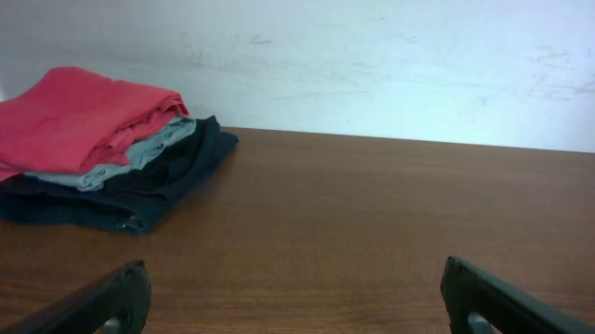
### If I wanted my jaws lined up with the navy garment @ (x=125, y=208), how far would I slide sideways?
Roughly 18.8 centimeters to the left.

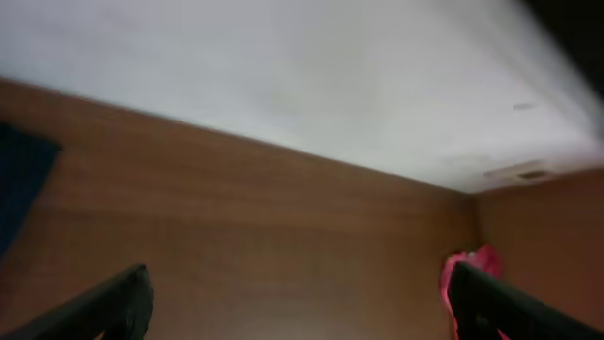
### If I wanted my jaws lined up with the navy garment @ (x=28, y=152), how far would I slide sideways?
Roughly 29.9 centimeters to the left.

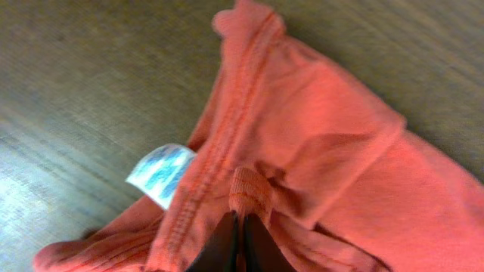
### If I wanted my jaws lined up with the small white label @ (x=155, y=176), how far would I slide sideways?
Roughly 4.3 centimeters to the left.

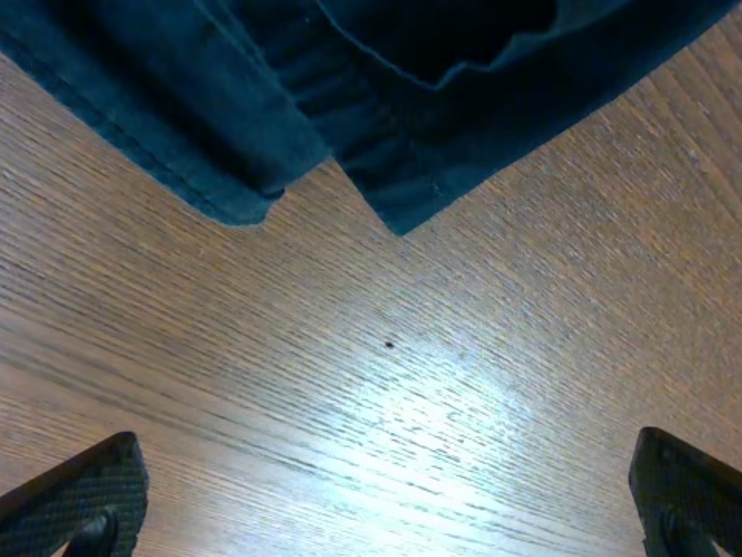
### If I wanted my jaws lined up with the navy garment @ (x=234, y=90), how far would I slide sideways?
Roughly 2.8 centimeters to the left.

